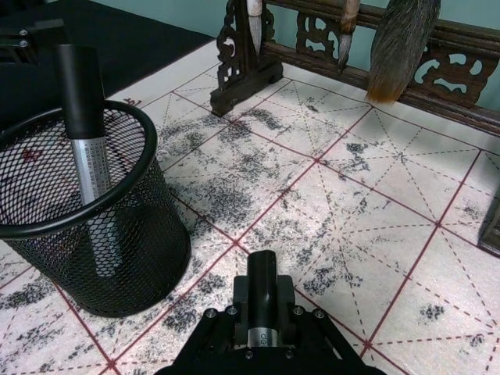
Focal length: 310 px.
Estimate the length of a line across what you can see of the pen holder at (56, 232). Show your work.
True size ≈ 12.5 cm
Edges: (54, 110), (119, 315)
Apparent size = √((119 - 54)² + (315 - 110)²) = 215 px
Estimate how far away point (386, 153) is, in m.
0.26
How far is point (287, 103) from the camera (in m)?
0.32
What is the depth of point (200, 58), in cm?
40.1
